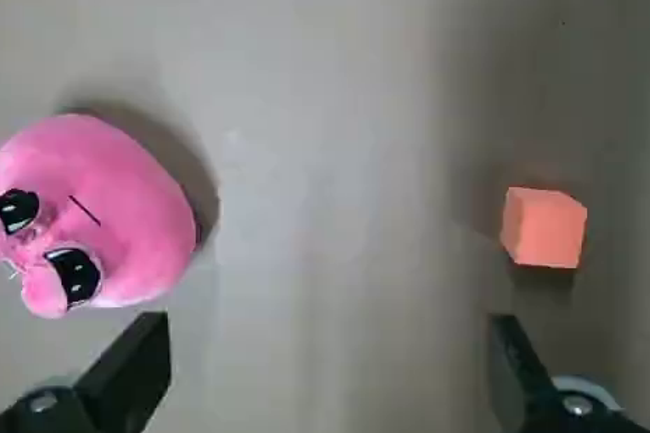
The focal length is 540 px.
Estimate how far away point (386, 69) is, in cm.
54.3
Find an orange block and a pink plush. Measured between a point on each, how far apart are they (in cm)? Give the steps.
Orange block: at (544, 226), depth ≈ 50.6 cm
Pink plush: at (77, 229), depth ≈ 43.2 cm
Offset across the image ≈ 39.9 cm
Depth offset = 50.6 - 43.2 = 7.4 cm
Distance = sqrt(offset across the image^2 + depth offset^2) = sqrt(39.9^2 + 7.4^2) = 40.6 cm
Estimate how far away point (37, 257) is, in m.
0.409
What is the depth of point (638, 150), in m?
0.556
